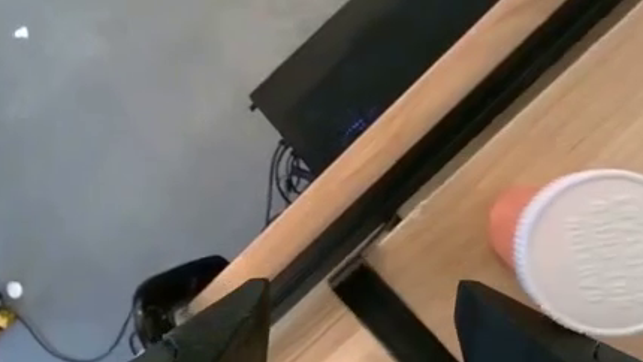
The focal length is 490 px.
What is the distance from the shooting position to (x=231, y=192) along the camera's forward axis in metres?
1.158

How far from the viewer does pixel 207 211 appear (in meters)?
1.171

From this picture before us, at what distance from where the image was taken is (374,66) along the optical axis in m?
0.625

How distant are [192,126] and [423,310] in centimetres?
111.1

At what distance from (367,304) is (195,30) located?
45.42 inches

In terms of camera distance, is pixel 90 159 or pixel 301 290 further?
pixel 90 159

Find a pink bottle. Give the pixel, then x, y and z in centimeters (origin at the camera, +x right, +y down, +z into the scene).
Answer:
(601,252), at (4.6, 1.2, 7.7)

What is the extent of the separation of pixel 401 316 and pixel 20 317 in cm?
147.0

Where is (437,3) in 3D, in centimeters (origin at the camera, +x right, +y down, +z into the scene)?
(14.2, -21.6, 60.9)

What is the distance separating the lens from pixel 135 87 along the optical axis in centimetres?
121.4

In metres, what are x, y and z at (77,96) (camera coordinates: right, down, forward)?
(-0.620, -0.213, 1.251)

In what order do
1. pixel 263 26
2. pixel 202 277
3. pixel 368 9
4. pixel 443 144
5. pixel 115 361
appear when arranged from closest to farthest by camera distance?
1. pixel 443 144
2. pixel 202 277
3. pixel 368 9
4. pixel 263 26
5. pixel 115 361

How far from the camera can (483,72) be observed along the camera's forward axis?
0.270 meters

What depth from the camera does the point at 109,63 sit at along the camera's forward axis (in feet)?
4.035

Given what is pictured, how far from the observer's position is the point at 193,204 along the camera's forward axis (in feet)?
3.868

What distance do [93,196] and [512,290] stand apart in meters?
1.278

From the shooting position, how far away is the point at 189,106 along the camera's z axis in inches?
46.53
